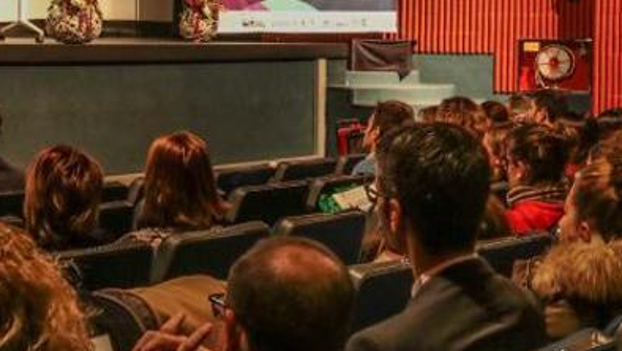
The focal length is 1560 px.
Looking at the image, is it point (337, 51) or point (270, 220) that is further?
point (337, 51)

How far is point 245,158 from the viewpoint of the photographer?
35.1 ft

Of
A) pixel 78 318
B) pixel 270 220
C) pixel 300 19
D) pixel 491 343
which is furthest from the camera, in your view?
pixel 300 19

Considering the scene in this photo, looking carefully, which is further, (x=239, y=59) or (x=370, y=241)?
(x=239, y=59)

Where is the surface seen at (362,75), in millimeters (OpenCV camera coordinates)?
(436, -851, 13234)

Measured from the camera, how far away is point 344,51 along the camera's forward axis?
11679mm

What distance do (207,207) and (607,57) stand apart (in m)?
9.70

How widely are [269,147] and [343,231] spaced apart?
249 inches

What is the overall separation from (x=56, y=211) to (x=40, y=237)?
0.08m

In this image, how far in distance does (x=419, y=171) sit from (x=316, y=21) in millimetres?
9823

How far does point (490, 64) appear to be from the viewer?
1411cm

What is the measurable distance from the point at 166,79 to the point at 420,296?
7.45 metres

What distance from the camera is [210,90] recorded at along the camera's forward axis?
10.4 m

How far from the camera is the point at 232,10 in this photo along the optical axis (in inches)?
478

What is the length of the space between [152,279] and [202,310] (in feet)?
2.73

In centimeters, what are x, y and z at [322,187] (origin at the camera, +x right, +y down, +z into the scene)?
(4, 4, 574)

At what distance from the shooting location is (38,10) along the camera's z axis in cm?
1322

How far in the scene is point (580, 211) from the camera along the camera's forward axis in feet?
12.0

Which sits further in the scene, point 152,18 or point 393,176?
point 152,18

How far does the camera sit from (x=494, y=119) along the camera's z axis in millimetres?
6924

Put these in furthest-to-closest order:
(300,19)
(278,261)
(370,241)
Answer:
(300,19) → (370,241) → (278,261)

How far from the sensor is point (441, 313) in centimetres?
269

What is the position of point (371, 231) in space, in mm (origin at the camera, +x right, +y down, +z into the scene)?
(163, 150, 4182)
